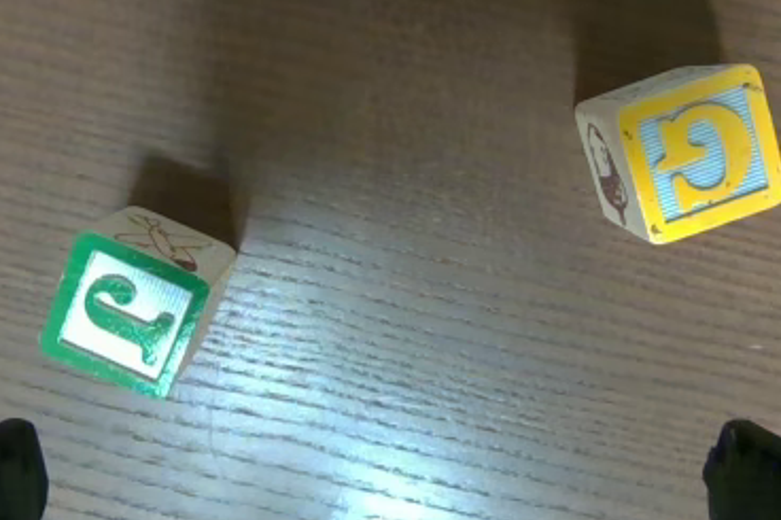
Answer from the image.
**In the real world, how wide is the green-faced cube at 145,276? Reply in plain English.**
3.1 centimetres, roughly.

